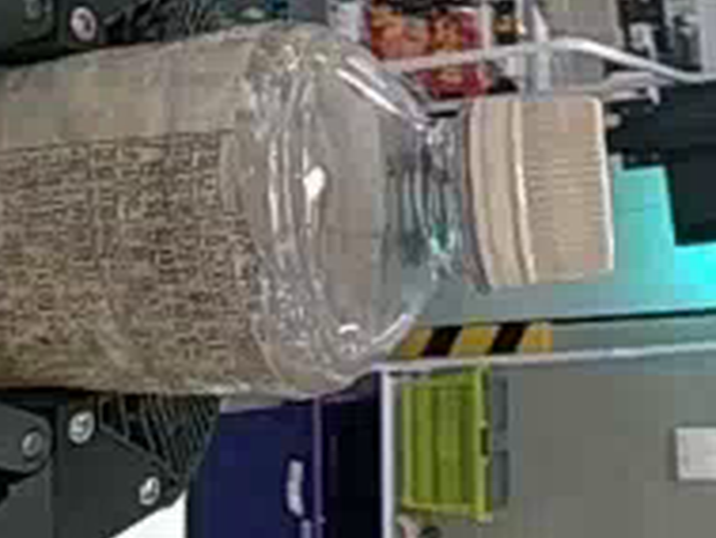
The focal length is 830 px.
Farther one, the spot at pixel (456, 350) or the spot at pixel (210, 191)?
The spot at pixel (456, 350)
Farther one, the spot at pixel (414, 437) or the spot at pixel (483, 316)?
The spot at pixel (483, 316)
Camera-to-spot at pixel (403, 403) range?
196 centimetres
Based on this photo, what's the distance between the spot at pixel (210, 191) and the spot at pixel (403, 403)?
187 centimetres
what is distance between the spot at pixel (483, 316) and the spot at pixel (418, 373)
39 centimetres
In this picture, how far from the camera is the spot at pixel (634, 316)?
211 centimetres
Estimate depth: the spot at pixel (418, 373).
198 centimetres
